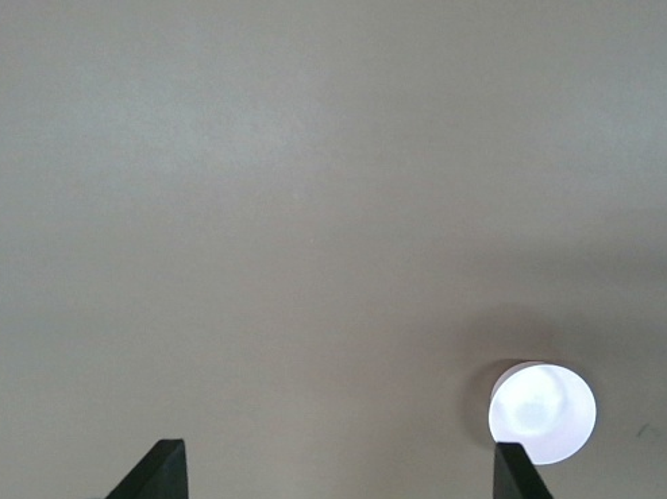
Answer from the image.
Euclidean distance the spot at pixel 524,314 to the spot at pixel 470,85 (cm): 26.2
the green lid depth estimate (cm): green lid not visible
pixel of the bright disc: 543,414
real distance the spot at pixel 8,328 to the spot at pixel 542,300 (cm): 62.7
